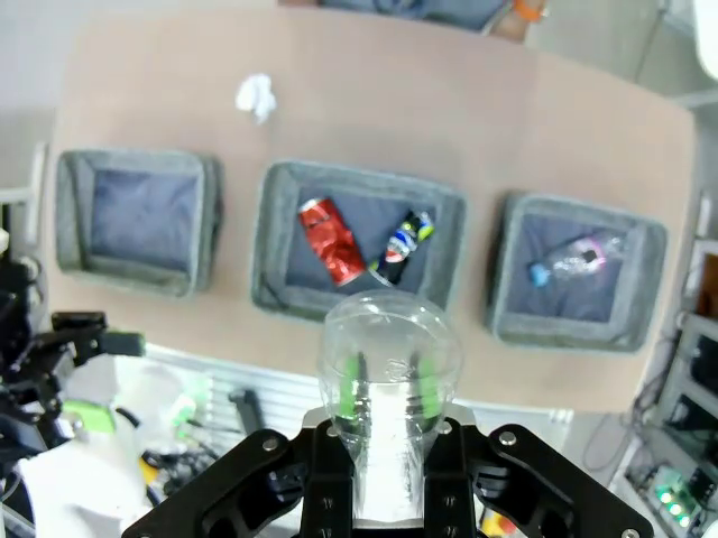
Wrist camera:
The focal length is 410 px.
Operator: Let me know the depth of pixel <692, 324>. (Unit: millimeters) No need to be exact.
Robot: roughly 1348 mm
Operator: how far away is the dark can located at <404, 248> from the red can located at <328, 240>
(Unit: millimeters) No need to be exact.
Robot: roughly 108 mm
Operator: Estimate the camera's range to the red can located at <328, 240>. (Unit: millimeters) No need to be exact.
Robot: roughly 582 mm
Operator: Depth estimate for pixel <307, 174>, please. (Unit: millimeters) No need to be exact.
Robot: roughly 599 mm
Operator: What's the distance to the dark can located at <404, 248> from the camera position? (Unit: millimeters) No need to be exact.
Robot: roughly 574 mm
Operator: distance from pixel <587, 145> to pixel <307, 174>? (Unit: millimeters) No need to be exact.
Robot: roughly 453 mm
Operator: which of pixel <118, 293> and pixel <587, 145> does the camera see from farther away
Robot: pixel <118, 293>
